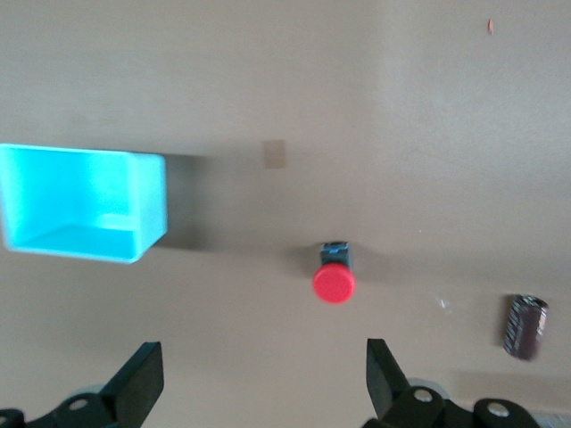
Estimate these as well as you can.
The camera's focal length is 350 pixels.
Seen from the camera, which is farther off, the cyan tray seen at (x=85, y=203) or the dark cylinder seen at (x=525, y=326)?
The cyan tray.
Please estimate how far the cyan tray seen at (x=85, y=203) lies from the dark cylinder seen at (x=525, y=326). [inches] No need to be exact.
20 inches.
